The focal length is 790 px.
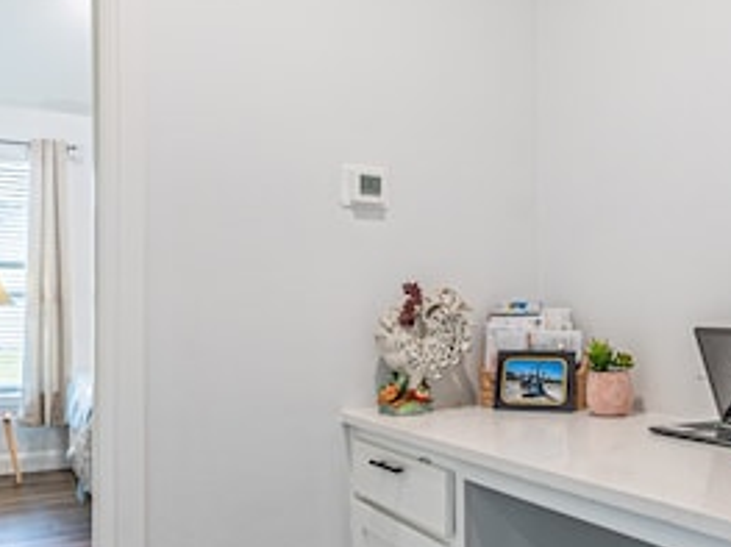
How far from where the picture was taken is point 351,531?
209cm

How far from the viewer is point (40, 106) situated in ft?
19.6

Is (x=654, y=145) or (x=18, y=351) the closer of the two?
(x=654, y=145)

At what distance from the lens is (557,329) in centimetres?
218

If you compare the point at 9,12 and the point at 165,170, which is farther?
the point at 9,12

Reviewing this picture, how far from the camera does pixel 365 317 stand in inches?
85.3

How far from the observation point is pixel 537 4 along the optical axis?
8.13 feet

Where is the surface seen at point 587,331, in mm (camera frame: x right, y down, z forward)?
(653, 172, 2237)

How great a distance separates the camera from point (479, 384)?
7.50 ft

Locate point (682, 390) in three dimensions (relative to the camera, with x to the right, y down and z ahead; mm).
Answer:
(813, 300, 1931)

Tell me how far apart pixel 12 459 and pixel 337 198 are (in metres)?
4.33

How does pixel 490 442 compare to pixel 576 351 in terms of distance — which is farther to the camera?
pixel 576 351

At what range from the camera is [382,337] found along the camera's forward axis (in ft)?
6.88

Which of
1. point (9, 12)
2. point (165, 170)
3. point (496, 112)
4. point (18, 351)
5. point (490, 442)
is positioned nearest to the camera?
point (490, 442)

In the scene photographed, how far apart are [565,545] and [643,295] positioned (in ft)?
2.35

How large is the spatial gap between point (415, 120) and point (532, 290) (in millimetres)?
629

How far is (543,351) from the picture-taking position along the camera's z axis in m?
2.14

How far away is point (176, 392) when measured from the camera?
1.95 m

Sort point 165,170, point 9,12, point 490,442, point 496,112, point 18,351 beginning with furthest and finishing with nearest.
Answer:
point 18,351
point 9,12
point 496,112
point 165,170
point 490,442

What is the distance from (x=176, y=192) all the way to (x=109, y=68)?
1.02ft

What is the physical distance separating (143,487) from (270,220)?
27.9 inches

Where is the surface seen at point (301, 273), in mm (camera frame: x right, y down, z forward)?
(-154, 5, 2102)

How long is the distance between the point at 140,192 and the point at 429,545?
3.40 feet
